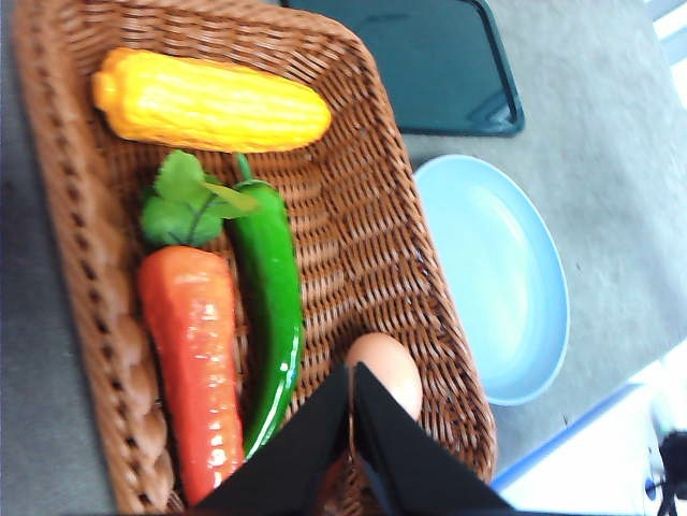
Comparing how far the brown wicker basket seen at column 365, row 230 and the green pepper seen at column 271, row 306 are from the camera, the farther is the brown wicker basket.
Measured in 3D, the distance from the orange-red carrot seen at column 194, row 356 to the yellow corn cob seen at column 209, row 102 is 125 mm.
The estimated depth of the surface at column 586, row 383 from the camera is 470 mm.
Depth-wise, of the pinkish-brown egg seen at column 389, row 367 and the surface at column 160, row 194, the nearer is the surface at column 160, row 194.
The distance between the lens and the surface at column 288, row 110 is 280 mm.
Between the green pepper seen at column 271, row 306 and the brown wicker basket seen at column 365, row 230, the distance is 90 mm.
The orange-red carrot seen at column 194, row 356 has a depth from the camera of 221 mm.
Of the surface at column 391, row 488 and the yellow corn cob seen at column 209, row 102, the more distant from the viewpoint is the yellow corn cob seen at column 209, row 102.
